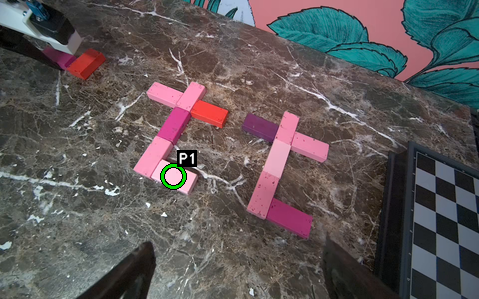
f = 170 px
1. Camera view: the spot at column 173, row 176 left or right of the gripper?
Left
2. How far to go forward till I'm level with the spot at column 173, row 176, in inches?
5.7 inches
